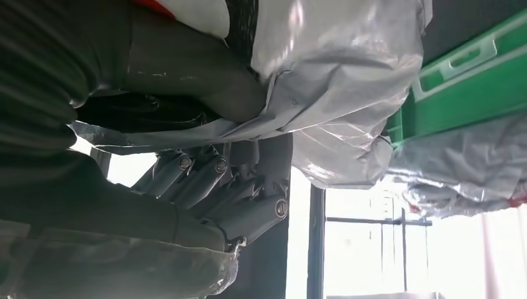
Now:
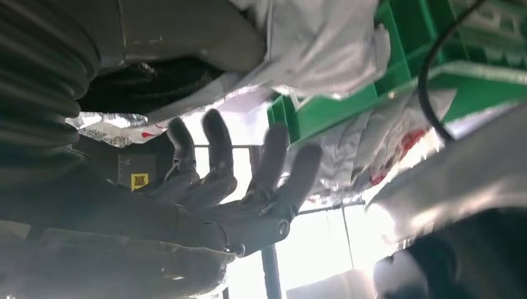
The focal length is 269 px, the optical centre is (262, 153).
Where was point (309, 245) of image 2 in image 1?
[362, 256]
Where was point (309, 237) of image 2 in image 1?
[363, 247]
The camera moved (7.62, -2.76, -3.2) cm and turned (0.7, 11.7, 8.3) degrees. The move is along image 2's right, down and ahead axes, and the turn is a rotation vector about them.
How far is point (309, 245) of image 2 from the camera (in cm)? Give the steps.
Same point in image 1: (362, 256)
Lens distortion: small
With the camera's turn undone = (362, 256) rotated by (-0.7, -11.7, -8.3) degrees = (317, 243)
Shift in x = 317 − 309 = 8 px, too small to triangulate
Depth by eye ≈ 281.7 cm
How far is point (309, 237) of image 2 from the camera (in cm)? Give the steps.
Same point in image 1: (363, 247)
Lens distortion: small
With the camera's turn undone = (363, 247) rotated by (-0.7, -11.7, -8.3) degrees = (316, 234)
Shift in x = 316 − 309 = 7 px, too small to triangulate
Depth by eye ≈ 282.7 cm
